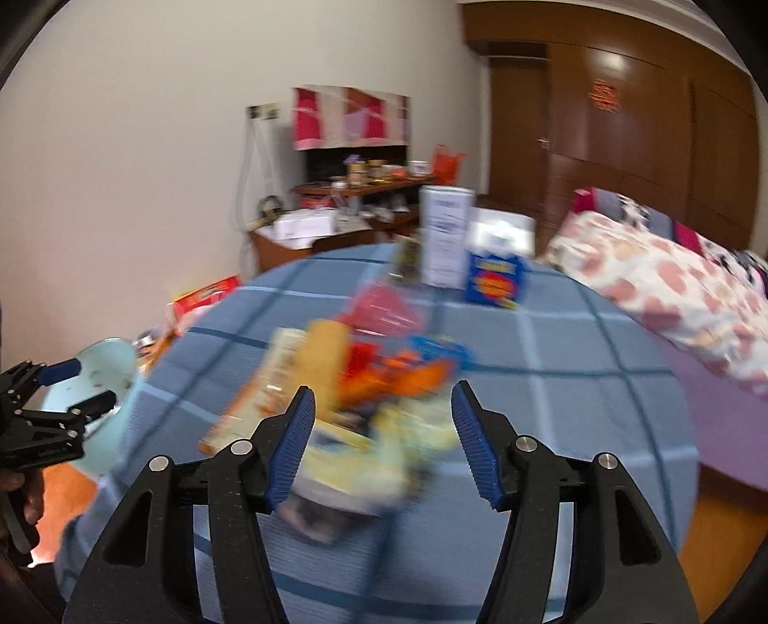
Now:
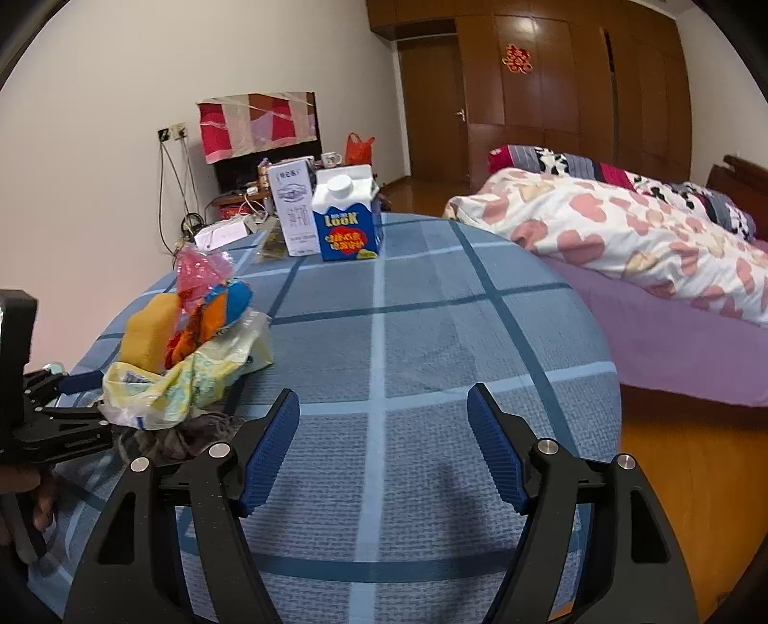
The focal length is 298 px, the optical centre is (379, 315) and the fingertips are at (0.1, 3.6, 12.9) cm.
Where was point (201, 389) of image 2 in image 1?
[426, 460]
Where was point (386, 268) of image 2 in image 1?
[533, 325]
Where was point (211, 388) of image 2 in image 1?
[434, 458]
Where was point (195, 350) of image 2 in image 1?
[383, 403]
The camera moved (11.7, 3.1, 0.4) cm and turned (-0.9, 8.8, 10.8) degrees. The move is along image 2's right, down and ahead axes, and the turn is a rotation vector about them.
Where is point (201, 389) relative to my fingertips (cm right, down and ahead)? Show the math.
Match in image 1: (426, 460)
Lens distortion: too large to triangulate
Estimated depth ≈ 14.7 cm
Right of the camera ≈ -10.4 cm
Down from the camera ≈ 4.3 cm
From the fingertips = (right, down, depth) − fingertips = (-10.4, 4.3, 14.7) − (0.1, 3.6, 12.9) = (-10.5, 0.7, 1.8) cm
Is that point where the fingertips would close? no
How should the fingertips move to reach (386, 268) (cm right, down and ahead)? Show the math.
Match in image 1: (533, 325)
Lens distortion: too large to triangulate
Estimated depth ≈ 33.1 cm
Right of the camera = (x − centre x) × depth ÷ focal length = (386 − 379) × 33.1 ÷ 298 = 0.8 cm
Down from the camera = (y − centre y) × depth ÷ focal length = (268 − 315) × 33.1 ÷ 298 = -5.2 cm
From the fingertips = (right, down, depth) − fingertips = (0.8, -5.2, 33.1) − (0.1, 3.6, 12.9) = (0.7, -8.8, 20.2) cm
Is that point where the fingertips would close? no
